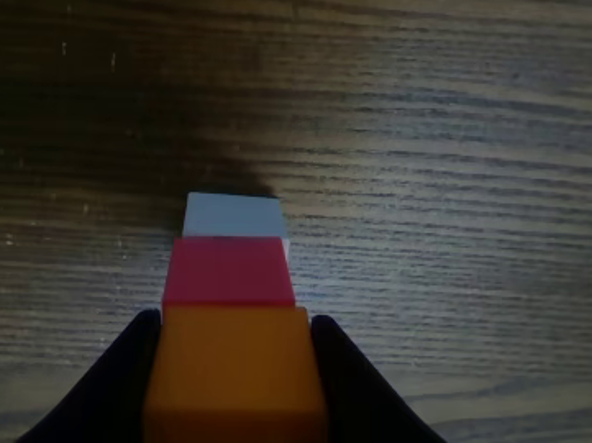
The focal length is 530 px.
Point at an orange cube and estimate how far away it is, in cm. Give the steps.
Pixel: (233, 384)
Opposite edges: (151, 374), (317, 374)
Size in the image = 317 - 151 = 166 px
Real size ≈ 2.5 cm
Depth = focal length * real size / size in the image = 530 * 2.5 / 166 = 8.0 cm
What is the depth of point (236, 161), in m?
0.15
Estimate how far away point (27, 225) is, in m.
0.15
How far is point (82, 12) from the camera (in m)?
0.14
